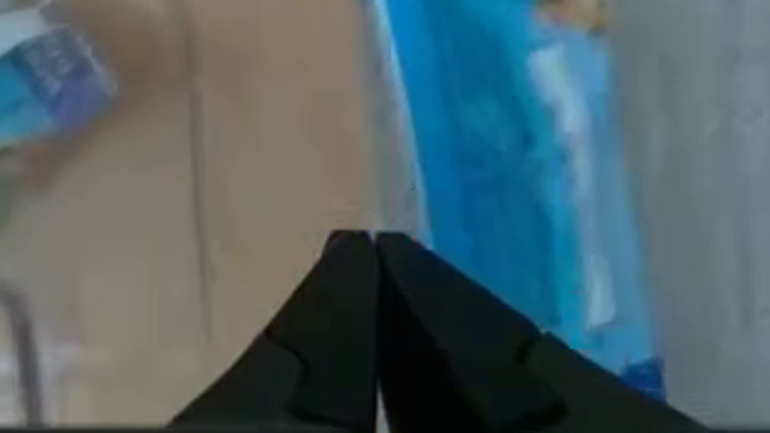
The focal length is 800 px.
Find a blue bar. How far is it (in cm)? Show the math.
Pixel: (503, 97)
Edge pixels: (406, 158), (617, 119)
Size in the image = sqrt((617 - 406)**2 + (158 - 119)**2) = 215 px
True size ~ 3.3 cm
Distance = focal length * true size / size in the image = 800 * 3.3 / 215 = 12.3 cm
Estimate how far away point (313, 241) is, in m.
0.159
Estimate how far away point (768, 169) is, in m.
0.136
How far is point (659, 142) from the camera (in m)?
0.139
